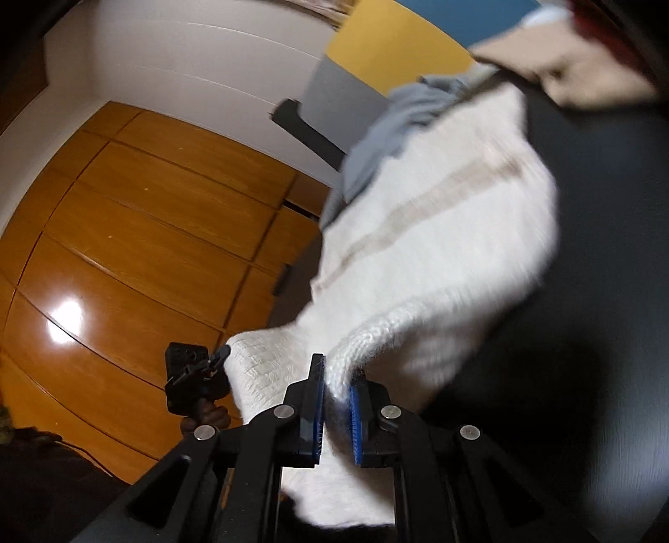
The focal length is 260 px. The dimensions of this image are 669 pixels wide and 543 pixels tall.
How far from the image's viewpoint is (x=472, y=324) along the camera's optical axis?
0.456 feet

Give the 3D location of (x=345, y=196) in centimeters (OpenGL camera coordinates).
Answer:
(4.5, 37.6, -96.5)

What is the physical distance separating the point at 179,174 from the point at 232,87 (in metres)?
0.603

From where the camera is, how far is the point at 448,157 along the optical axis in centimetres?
22.2

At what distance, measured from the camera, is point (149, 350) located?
94.8cm

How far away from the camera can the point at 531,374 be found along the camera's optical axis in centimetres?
10.4

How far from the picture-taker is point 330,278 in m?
0.430

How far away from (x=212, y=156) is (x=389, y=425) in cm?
172.5

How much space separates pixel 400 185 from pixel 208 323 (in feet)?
3.616

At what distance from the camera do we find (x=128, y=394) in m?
0.833

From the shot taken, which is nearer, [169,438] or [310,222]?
[169,438]

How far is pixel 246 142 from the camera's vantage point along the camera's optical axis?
4.681ft

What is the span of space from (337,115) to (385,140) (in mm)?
389

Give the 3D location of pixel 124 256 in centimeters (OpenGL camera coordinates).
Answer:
(-105.8, 18.1, -97.0)

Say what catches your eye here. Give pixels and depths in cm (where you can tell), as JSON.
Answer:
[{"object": "dark table", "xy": [606, 293]}, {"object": "white sweater", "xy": [452, 251], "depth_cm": 18.9}]

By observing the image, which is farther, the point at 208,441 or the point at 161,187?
the point at 161,187

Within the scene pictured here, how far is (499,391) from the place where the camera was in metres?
0.118

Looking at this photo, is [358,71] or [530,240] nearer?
[530,240]
